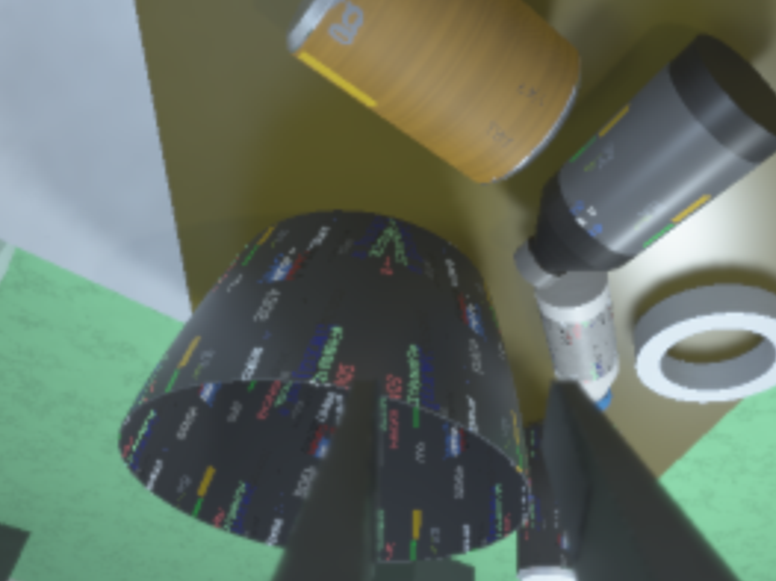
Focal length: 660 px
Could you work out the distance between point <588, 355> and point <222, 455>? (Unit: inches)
10.7
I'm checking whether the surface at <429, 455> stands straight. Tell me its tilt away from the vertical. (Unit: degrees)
12
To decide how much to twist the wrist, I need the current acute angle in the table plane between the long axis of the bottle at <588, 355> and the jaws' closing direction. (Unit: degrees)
72
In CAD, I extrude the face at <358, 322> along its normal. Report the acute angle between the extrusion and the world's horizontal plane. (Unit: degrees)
9
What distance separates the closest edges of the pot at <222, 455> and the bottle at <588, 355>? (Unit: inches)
1.1
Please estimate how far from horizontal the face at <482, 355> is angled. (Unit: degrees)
79
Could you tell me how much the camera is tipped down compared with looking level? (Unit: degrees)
40
